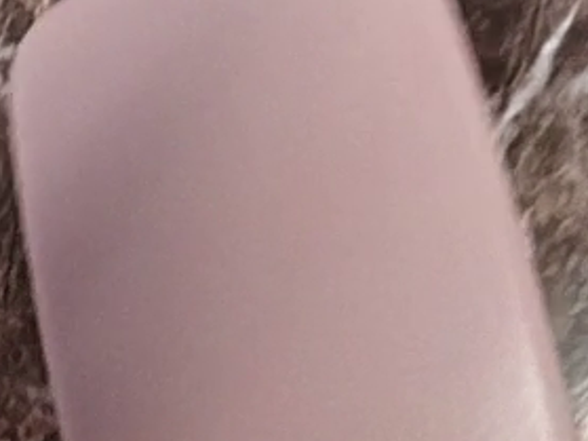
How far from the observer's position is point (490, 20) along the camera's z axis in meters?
0.13

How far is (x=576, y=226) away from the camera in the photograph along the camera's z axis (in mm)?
122

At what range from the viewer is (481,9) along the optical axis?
0.427 ft

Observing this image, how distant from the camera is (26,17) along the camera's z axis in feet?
0.45

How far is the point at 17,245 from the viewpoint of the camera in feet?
0.43

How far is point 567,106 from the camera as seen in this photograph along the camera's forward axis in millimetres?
126

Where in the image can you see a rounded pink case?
(289, 290)

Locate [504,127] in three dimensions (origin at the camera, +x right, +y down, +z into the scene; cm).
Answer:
(3.8, -1.6, 12.6)

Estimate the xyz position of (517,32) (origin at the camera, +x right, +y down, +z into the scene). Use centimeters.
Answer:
(4.2, -3.5, 12.9)

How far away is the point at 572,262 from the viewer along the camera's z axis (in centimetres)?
12.1

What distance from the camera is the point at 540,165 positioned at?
0.12 metres
